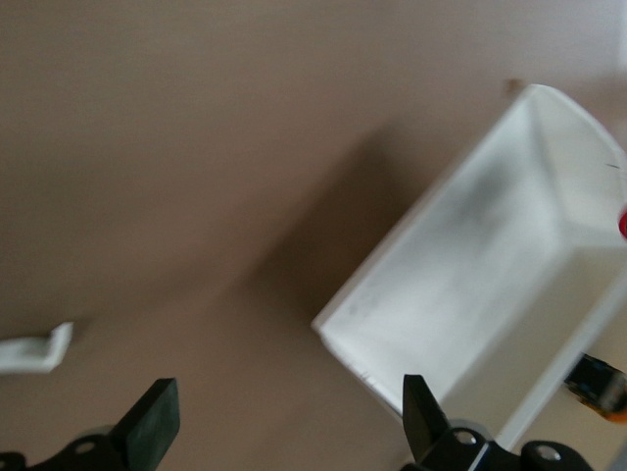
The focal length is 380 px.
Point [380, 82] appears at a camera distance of 15.5 inches.
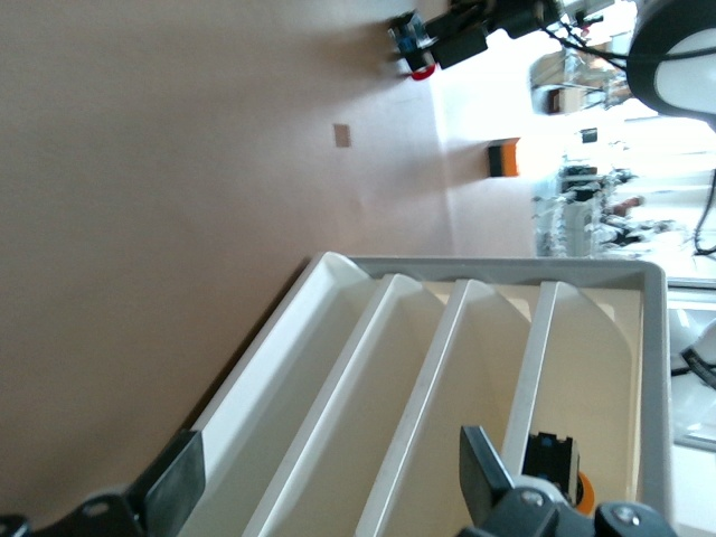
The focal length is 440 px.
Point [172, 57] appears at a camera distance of 11.3 inches.
